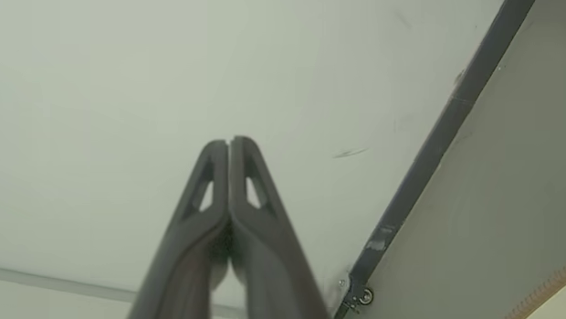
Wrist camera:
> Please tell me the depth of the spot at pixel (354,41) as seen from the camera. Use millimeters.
779
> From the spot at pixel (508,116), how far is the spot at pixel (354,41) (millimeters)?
269
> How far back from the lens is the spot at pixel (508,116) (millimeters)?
784
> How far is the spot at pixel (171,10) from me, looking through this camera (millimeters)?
700
